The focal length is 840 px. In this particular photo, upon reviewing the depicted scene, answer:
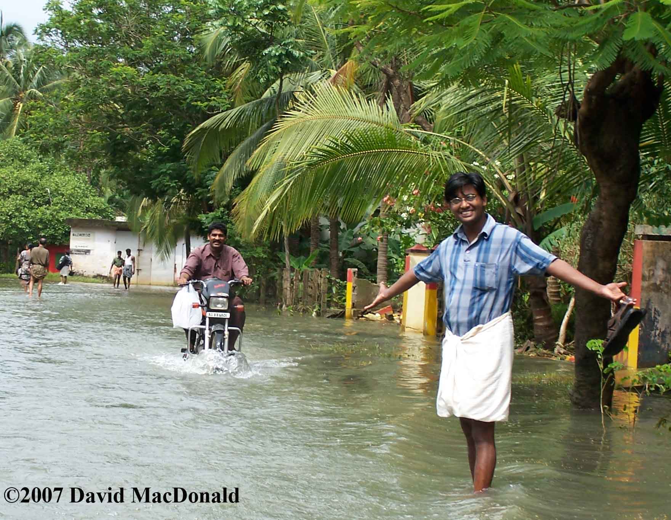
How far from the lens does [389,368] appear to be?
985cm

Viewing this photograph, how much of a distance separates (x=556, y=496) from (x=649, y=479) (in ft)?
2.60

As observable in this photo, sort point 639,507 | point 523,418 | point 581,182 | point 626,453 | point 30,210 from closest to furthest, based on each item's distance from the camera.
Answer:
point 639,507, point 626,453, point 523,418, point 581,182, point 30,210

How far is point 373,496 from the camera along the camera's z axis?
4328 mm

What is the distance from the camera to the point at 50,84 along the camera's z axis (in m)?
38.1

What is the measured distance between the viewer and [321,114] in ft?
36.6

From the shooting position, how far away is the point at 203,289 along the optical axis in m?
8.67

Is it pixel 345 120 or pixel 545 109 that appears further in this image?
pixel 345 120

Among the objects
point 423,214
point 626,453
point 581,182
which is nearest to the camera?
point 626,453

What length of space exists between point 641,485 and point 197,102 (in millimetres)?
20609

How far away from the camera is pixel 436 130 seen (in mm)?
12367

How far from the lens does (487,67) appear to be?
6.95 m

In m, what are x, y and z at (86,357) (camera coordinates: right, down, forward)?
(-2.92, 1.14, 9.84)

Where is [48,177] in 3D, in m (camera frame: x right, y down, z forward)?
(-13.97, -4.01, 40.88)

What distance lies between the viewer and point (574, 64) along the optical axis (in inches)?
272

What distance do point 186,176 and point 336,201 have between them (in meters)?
15.7

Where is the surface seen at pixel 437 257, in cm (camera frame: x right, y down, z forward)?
(56, -1, 461)

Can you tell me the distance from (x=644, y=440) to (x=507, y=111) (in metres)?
4.22

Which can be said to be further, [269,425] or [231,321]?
[231,321]

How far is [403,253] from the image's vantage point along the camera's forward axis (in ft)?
66.3

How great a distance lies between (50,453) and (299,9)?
4505mm

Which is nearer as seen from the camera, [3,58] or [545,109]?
[545,109]

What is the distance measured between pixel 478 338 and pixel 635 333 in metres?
5.64
